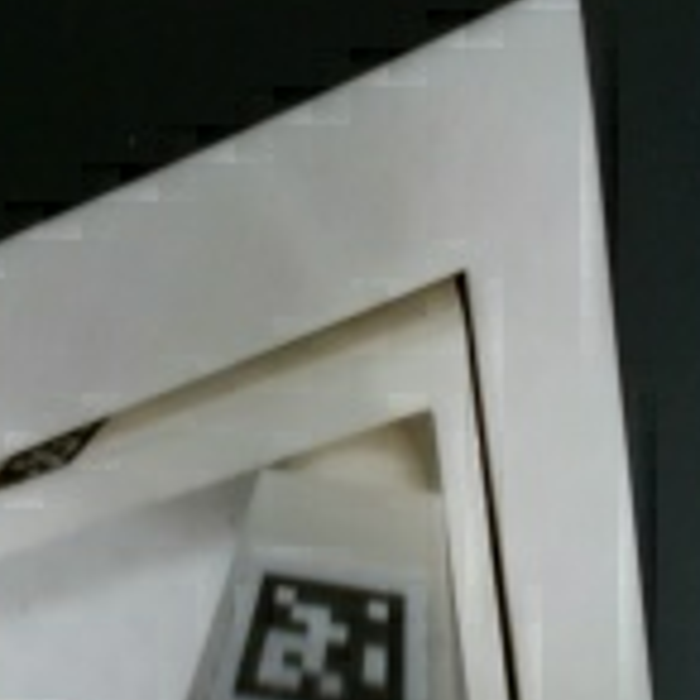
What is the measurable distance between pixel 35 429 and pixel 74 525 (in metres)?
0.011

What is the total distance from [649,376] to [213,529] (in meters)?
0.087

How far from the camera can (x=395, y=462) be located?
0.130 m

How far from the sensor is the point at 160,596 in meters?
0.156

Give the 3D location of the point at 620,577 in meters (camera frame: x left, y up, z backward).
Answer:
(-0.044, -0.021, -0.125)

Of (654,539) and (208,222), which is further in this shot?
(654,539)

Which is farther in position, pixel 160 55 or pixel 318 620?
pixel 160 55

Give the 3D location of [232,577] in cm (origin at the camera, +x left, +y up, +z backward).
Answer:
(1.6, -1.7, -10.1)

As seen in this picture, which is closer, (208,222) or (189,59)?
(208,222)

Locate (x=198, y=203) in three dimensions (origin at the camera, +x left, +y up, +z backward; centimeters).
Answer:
(2.4, 1.3, -12.1)

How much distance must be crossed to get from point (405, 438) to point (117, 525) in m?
0.063

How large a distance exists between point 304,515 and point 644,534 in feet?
0.246

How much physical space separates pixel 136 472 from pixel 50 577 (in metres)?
0.043

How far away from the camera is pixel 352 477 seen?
0.126 metres

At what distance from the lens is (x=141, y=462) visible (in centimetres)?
12.6

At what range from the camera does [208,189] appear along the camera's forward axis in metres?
0.121

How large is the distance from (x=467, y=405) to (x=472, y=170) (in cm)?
2.1

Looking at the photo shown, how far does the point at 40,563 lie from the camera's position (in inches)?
6.18

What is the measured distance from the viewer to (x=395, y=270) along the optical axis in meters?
0.121

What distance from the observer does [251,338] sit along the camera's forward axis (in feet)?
0.407

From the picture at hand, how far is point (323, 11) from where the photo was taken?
0.472ft

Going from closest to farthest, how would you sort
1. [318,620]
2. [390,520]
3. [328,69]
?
[318,620], [390,520], [328,69]

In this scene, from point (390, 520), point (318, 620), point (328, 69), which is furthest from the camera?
point (328, 69)
